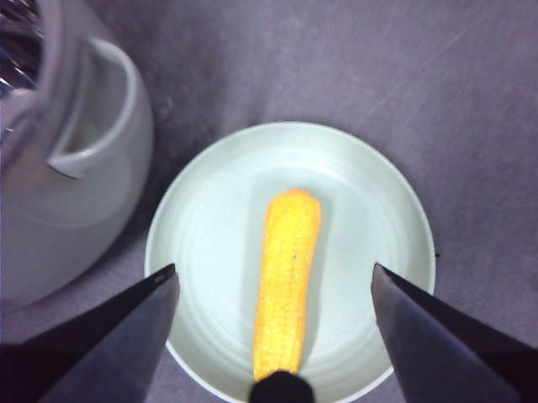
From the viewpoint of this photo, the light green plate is 29.6 centimetres away.
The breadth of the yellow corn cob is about 3.0 centimetres.
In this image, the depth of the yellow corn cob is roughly 25.6 centimetres.
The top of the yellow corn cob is 4.1 centimetres above the tabletop.
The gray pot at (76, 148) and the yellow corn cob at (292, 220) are 13.5 centimetres apart.
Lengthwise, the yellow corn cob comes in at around 12.1 centimetres.
